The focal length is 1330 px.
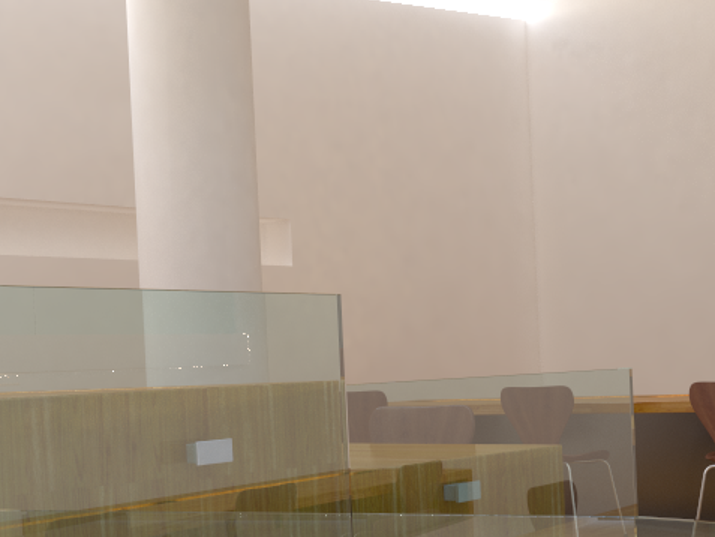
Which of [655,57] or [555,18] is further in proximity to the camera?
[555,18]

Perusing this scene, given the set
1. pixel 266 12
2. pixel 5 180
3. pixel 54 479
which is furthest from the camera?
pixel 266 12

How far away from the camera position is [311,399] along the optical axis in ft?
7.88

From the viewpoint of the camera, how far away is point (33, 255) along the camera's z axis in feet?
21.7

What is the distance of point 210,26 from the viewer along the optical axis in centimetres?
476

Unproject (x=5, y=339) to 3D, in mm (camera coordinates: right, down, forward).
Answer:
(-492, 103, 1938)

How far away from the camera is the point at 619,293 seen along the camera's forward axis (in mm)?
8580

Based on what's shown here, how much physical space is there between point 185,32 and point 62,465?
117 inches

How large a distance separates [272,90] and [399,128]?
101 centimetres

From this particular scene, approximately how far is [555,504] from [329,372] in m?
0.81

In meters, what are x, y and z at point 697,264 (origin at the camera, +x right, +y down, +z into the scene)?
(2.12, -0.03, 8.17)

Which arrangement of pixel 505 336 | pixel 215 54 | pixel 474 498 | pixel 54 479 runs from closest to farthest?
1. pixel 54 479
2. pixel 474 498
3. pixel 215 54
4. pixel 505 336

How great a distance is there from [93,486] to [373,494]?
2.13 ft

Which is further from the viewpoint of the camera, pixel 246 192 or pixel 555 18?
pixel 555 18

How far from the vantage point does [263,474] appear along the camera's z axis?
7.53ft

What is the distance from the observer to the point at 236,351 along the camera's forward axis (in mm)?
2274

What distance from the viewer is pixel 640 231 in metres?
8.48

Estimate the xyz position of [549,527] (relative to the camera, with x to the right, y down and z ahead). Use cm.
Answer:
(43, 59, 296)

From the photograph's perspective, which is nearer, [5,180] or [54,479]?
[54,479]

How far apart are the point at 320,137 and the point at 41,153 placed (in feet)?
5.90

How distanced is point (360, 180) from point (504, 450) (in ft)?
17.0

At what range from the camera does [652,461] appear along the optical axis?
20.6 feet

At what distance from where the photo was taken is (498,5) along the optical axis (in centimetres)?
919
